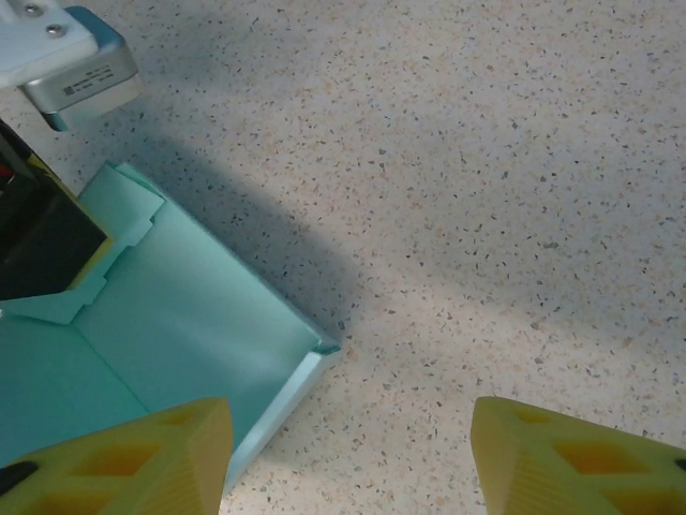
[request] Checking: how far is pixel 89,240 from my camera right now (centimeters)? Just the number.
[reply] 20.1
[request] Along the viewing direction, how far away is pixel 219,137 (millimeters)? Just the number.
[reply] 273
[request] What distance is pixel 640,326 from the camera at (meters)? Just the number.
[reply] 0.207
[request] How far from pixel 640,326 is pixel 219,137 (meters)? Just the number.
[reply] 0.264
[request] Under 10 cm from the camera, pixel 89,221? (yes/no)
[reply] no
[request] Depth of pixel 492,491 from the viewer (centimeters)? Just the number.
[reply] 8.3
